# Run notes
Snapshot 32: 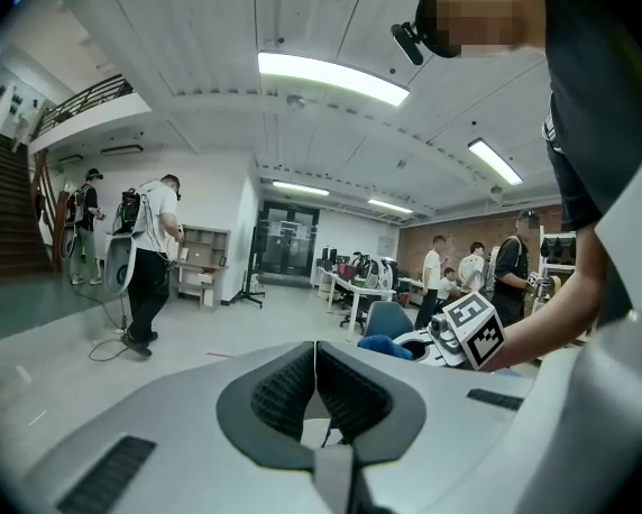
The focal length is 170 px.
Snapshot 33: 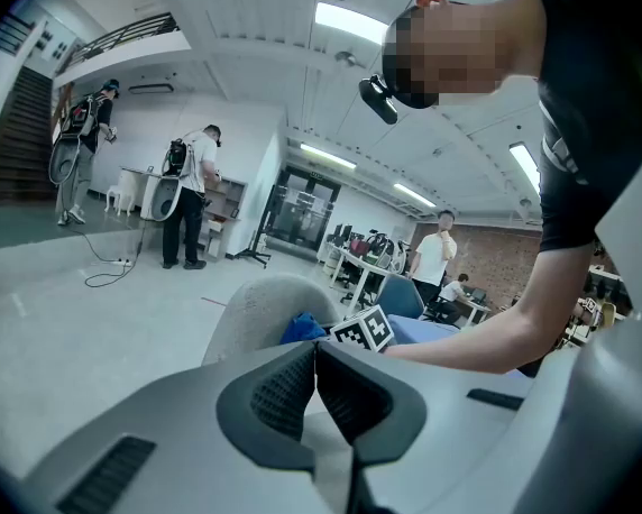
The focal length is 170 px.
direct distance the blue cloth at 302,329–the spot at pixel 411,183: 15.2 feet.
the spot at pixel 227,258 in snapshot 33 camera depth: 8.9 feet.
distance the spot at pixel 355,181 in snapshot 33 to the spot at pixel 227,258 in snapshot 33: 12.7 feet.
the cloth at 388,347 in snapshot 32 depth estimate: 0.7 feet.
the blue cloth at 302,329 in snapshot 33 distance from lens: 1.2 feet.
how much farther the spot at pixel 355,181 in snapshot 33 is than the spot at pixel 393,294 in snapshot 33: 11.2 feet.
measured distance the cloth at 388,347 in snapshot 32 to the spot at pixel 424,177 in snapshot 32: 12.8 feet.
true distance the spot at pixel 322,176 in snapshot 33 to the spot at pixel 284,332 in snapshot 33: 15.9 feet.
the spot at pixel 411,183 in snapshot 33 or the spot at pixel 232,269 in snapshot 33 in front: The spot at pixel 232,269 in snapshot 33.
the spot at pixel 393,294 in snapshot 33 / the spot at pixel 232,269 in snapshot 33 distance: 7.3 feet.
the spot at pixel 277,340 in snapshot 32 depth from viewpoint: 6.5 feet.
